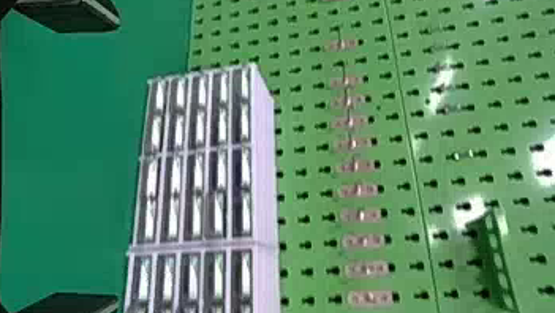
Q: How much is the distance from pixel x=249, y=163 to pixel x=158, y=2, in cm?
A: Close to 45.9 cm.
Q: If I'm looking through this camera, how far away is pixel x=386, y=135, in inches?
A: Roughly 27.3 in from the viewpoint.
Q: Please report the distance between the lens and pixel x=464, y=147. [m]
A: It's about 0.650 m away.
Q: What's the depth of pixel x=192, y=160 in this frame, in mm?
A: 607 mm.
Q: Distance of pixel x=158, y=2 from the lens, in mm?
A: Roughly 769 mm from the viewpoint.
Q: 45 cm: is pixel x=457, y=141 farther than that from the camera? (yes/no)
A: yes
